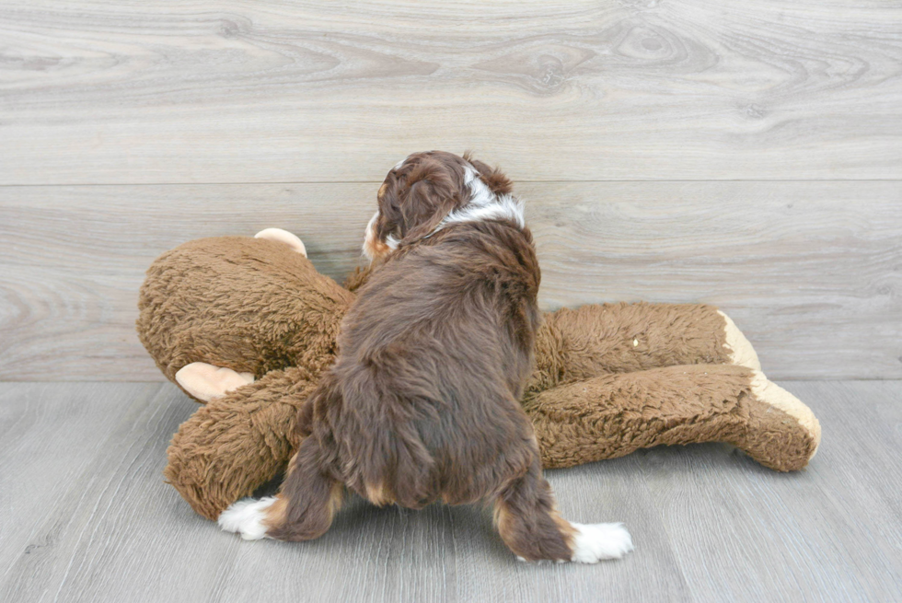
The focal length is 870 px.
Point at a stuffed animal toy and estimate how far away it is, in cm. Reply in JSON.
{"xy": [570, 395], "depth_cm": 80.4}
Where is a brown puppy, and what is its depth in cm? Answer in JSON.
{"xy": [434, 373], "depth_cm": 65.9}
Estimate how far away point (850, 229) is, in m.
0.90
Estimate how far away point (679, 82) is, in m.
0.84
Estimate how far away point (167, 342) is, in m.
0.79
